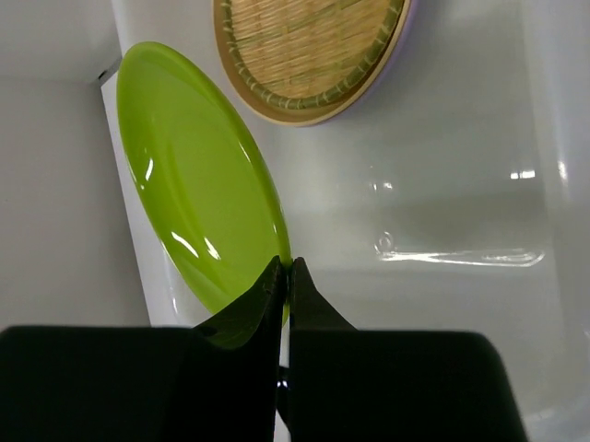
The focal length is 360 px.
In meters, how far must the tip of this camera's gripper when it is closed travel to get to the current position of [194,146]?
0.09

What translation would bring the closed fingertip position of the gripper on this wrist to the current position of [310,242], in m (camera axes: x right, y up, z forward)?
(0.013, -0.005, 0.214)

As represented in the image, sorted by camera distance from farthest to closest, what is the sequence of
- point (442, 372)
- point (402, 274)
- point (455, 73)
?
point (402, 274) > point (455, 73) > point (442, 372)

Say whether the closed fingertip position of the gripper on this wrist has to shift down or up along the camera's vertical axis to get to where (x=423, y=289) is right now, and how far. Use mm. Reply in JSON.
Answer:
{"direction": "down", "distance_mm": 39}

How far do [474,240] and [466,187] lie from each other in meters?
0.04

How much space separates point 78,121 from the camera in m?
0.69

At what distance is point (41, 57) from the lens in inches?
22.12

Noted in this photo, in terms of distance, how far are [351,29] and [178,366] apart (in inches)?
11.01

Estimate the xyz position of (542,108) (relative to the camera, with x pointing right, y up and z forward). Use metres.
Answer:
(0.144, 0.066, 0.216)

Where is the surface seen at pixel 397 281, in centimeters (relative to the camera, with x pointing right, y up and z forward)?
(8.0, -5.3, 30.6)

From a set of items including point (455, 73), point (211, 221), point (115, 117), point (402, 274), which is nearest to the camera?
point (211, 221)

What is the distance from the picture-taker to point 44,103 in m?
0.65

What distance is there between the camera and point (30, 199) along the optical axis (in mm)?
626

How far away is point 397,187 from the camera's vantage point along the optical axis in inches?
11.36

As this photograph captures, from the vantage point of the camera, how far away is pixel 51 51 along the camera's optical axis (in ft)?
1.80

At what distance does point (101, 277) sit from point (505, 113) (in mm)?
722

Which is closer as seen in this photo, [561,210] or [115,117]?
[561,210]

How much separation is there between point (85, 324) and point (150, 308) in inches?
4.92

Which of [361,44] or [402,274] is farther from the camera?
[402,274]

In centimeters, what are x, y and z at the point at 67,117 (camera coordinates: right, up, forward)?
(-44.4, 19.1, 67.5)

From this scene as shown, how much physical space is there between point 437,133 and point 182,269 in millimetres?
200

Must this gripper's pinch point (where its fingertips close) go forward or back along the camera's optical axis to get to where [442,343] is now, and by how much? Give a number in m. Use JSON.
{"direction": "back", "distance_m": 0.116}

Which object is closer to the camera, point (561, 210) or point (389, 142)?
point (561, 210)

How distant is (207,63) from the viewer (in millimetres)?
344

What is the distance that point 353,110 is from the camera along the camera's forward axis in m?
0.30

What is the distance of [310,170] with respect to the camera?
0.35m

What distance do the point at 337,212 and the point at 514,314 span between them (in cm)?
16.0
